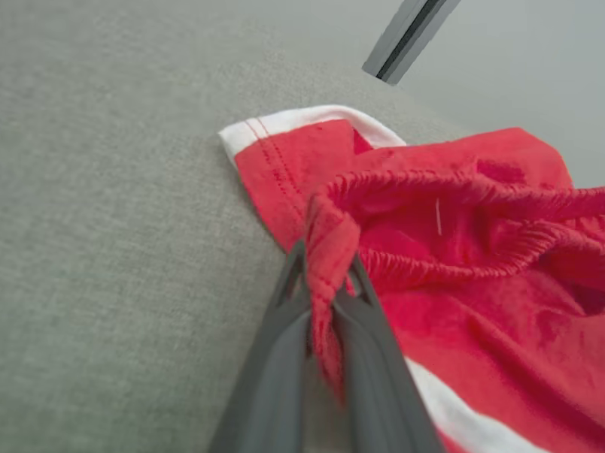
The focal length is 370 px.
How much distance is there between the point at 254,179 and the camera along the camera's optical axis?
15.3 centimetres

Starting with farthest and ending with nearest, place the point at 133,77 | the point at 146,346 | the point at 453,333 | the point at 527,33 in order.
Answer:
the point at 527,33 > the point at 133,77 > the point at 453,333 > the point at 146,346

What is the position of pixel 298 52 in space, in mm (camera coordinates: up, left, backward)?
(125, 3, -263)

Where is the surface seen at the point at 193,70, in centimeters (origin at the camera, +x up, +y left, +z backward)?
(7.9, 5.5, -19.0)

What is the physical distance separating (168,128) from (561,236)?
6.71 inches

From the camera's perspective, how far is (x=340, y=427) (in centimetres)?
11.2

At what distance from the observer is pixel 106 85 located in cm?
15.8

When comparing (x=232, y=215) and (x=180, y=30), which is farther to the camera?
(x=180, y=30)

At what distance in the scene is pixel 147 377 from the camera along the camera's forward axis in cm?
10.3

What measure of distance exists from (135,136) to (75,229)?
4.8 cm

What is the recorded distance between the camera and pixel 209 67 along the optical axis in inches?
7.74

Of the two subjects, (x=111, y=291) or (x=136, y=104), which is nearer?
(x=111, y=291)

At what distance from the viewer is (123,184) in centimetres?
13.3

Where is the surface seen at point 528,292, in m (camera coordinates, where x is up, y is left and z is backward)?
(-0.030, -0.100, -0.155)

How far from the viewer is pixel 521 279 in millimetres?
156

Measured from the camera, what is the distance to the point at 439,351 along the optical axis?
0.134 metres

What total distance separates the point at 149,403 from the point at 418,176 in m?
0.112

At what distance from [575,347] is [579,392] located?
0.020m

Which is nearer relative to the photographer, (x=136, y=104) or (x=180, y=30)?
(x=136, y=104)

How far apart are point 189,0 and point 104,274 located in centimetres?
20.3

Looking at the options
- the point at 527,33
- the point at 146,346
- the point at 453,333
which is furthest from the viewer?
the point at 527,33

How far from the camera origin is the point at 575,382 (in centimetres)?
13.5

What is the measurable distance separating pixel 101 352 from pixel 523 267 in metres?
0.153
